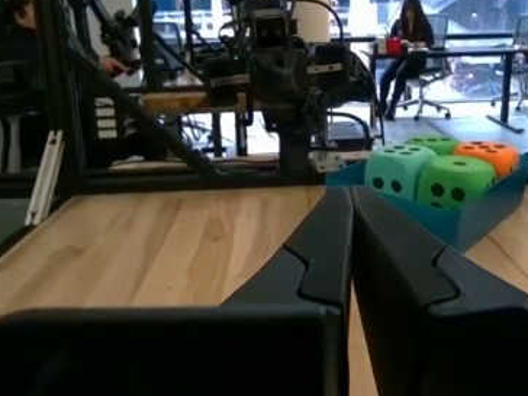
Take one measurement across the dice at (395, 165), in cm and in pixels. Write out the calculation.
Actual span ≈ 6.8 cm
Opposite edges: (372, 154), (419, 177)
Span in pixels = √((419 − 372)² + (177 − 154)²) = 52 px
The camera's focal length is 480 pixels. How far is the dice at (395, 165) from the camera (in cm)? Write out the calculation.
Distance = focal length × actual span / span in pixels = 480 × 6.8 / 52 = 62.8 cm
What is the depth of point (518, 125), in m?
4.414
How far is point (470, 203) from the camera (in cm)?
51.7
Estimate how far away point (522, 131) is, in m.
4.254
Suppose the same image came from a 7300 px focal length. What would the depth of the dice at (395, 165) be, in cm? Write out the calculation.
Distance = focal length × actual span / span in pixels = 7300 × 6.8 / 52 = 954.6 cm
